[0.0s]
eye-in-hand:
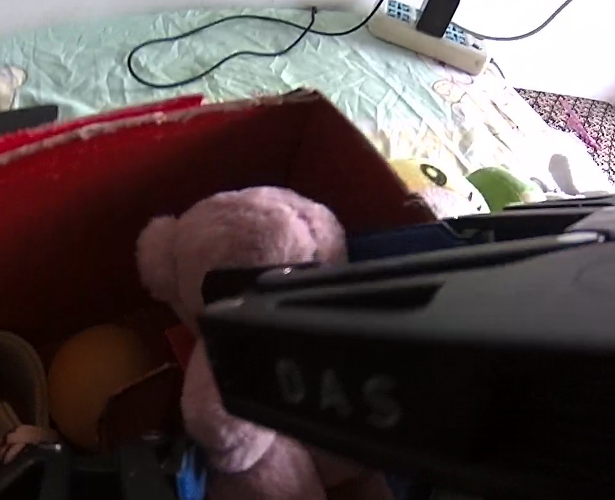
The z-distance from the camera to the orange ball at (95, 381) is 0.166 meters.
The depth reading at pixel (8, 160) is 0.131 meters.
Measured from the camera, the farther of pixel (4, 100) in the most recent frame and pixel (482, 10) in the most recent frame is pixel (482, 10) in the most recent frame.
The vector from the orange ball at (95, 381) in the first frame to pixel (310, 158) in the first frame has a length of 0.129 meters.
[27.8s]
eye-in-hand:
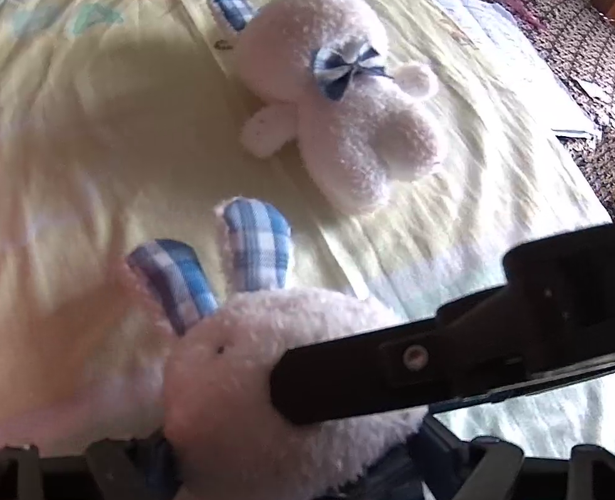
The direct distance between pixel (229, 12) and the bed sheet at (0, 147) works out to 0.148 meters.
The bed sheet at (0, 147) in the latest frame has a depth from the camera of 0.205 meters.
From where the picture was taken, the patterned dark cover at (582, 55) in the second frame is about 0.710 meters away.
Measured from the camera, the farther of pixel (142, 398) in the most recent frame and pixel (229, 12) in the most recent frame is pixel (229, 12) in the most recent frame.
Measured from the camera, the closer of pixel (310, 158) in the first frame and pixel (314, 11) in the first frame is pixel (310, 158) in the first frame.
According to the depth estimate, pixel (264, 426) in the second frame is 0.105 meters from the camera.
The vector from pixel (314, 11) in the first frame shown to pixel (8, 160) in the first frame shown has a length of 0.522 meters.
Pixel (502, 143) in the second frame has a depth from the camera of 0.290 meters.
